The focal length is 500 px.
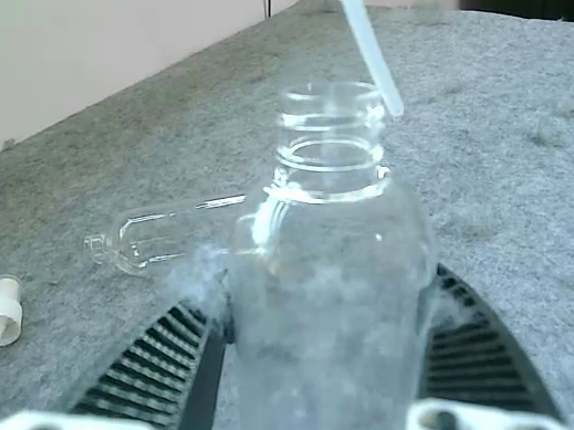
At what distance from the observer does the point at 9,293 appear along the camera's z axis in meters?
0.283

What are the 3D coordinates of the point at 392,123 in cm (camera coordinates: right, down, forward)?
(8.7, -7.6, 41.5)

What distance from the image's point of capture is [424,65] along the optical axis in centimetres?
49.7

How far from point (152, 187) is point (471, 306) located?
1.016ft

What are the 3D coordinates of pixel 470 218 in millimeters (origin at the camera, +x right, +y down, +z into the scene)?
(113, 2, 316)

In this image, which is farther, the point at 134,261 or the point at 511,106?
the point at 511,106

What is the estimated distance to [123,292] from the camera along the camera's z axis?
0.295 metres

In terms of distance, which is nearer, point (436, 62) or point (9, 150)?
point (9, 150)

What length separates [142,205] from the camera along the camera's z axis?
363 millimetres

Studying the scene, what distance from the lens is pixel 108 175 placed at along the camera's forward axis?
15.79 inches

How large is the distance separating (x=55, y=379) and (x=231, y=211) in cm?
15.0

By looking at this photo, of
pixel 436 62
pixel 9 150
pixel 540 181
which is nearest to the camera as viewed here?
pixel 540 181

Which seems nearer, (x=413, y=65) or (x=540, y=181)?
(x=540, y=181)

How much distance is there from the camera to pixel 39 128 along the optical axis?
47.8 centimetres

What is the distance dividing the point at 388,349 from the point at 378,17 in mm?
587

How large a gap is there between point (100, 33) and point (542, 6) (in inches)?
42.57

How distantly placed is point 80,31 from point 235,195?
0.267m

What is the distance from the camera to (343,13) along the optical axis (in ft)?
2.129

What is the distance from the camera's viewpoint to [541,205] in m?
0.319

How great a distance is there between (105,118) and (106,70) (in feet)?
0.222

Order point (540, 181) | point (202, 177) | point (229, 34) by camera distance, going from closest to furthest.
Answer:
point (540, 181) → point (202, 177) → point (229, 34)

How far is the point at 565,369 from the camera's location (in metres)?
0.231

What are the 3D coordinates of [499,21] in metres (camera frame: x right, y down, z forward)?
(0.234, -0.214, 0.562)
